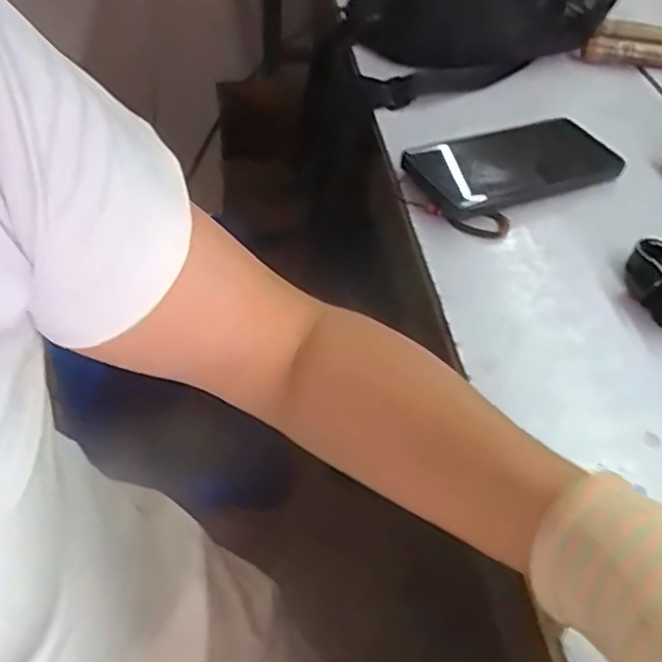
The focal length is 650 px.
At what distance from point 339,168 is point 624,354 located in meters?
0.381

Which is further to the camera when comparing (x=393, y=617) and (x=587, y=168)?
(x=393, y=617)

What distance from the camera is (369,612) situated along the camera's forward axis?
102.0cm

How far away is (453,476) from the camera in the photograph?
0.851 feet

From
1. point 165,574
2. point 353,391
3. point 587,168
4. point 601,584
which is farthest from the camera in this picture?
point 587,168

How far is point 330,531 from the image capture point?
1058 millimetres

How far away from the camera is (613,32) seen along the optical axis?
0.650 metres

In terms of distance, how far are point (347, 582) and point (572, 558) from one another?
2.957ft

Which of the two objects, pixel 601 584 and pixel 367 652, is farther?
pixel 367 652

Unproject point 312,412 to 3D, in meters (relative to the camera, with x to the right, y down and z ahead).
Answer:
(-0.009, 0.039, 0.309)

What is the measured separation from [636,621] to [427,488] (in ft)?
0.339

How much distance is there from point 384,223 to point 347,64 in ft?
0.667

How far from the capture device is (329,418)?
0.303 meters

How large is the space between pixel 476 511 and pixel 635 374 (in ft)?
0.656

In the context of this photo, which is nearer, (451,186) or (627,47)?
(451,186)

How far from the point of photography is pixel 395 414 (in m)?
0.278

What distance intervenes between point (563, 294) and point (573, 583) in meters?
0.255

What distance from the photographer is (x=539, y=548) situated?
0.213 meters

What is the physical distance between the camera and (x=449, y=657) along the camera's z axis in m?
0.954

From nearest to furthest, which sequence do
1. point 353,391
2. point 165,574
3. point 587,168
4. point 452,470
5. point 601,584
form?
point 601,584 < point 452,470 < point 353,391 < point 165,574 < point 587,168

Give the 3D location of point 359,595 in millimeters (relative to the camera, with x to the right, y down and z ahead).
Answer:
(45, 423, 1031)

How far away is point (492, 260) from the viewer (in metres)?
0.439

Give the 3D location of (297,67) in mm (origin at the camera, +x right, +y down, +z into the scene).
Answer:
(-103, -806, 1977)
